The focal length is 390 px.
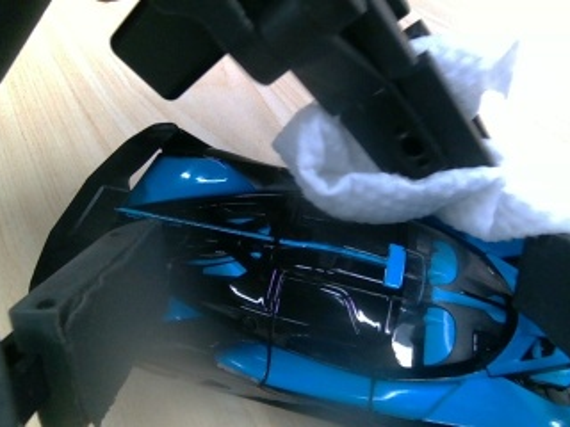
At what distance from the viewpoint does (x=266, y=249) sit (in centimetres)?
9.3

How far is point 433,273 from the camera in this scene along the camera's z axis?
95mm

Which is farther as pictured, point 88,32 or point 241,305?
point 88,32

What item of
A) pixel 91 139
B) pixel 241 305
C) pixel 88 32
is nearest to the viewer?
pixel 241 305

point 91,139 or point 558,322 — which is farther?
point 91,139

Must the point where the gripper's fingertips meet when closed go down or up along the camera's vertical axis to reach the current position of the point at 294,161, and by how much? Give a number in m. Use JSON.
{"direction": "up", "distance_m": 0.020}

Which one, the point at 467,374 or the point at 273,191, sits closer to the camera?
the point at 467,374

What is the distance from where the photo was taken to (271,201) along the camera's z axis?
4.12 inches

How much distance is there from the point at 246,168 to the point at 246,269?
0.118 feet

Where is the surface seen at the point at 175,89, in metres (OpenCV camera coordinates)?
(-0.024, -0.028, 0.087)

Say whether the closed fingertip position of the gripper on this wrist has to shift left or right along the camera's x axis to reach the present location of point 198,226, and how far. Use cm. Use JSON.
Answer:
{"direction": "left", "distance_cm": 3.7}

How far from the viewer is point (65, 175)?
0.162 m

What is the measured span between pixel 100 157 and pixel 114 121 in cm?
2.2

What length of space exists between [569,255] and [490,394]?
0.035m

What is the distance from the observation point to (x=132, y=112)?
7.12 inches

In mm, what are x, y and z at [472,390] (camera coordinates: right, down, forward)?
(41, 39, 82)

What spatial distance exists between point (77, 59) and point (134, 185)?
0.445ft

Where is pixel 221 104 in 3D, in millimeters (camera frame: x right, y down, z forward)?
(-29, -50, 179)

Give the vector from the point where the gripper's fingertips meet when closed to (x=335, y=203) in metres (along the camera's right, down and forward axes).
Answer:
(-0.003, -0.011, -0.023)

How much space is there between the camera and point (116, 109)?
0.600ft

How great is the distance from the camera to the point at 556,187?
0.074m

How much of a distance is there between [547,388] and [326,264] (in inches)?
2.21

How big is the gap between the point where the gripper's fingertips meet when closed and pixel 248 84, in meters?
0.107

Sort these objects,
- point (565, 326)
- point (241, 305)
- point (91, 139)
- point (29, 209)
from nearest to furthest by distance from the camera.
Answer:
point (565, 326)
point (241, 305)
point (29, 209)
point (91, 139)

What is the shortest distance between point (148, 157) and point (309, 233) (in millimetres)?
57

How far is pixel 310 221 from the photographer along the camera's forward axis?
0.317 feet

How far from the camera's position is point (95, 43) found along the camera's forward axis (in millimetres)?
218
